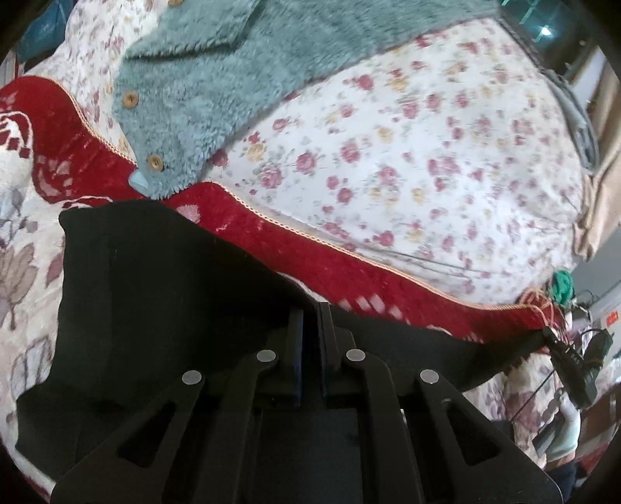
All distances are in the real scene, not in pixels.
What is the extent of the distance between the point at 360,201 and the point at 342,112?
0.124 meters

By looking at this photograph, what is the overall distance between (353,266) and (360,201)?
9.2cm

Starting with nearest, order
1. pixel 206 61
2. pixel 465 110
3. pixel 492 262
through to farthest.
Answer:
pixel 206 61 → pixel 465 110 → pixel 492 262

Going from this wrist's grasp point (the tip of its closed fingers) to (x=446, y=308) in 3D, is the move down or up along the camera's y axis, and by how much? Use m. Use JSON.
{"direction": "down", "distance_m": 0.067}

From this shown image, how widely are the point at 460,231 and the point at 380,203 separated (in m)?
0.166

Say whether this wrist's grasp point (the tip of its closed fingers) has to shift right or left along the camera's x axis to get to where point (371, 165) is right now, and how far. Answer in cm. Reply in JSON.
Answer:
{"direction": "right", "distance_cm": 8.6}

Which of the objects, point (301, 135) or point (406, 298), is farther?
point (406, 298)

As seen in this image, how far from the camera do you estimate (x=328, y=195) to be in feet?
1.017

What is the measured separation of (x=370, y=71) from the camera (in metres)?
0.250

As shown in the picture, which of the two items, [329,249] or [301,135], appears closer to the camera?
[301,135]

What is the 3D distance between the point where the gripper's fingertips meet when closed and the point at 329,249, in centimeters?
21.5

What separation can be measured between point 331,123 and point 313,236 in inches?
6.24

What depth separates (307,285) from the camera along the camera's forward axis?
0.275 meters

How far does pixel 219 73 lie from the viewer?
0.713 ft

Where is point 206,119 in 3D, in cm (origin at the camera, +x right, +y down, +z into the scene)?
(-11.8, -15.8, 23.1)

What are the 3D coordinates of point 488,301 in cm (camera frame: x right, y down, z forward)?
(41.2, 10.7, 42.2)

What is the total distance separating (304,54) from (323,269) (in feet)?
0.934

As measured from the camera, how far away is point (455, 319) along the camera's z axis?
1.234ft

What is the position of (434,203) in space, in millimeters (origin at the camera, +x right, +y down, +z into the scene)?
(197, -78, 326)

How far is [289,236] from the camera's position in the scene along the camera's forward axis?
32.2 cm

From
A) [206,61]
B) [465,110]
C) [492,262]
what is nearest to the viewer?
[206,61]

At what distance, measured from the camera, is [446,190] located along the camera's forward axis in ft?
1.063

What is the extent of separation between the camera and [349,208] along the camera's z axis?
0.319 m

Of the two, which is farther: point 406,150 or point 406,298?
point 406,298

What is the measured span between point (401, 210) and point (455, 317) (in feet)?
0.789

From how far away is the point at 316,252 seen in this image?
323mm

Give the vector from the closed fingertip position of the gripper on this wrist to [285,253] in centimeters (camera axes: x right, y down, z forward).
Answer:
(-2.7, -3.5, 16.6)
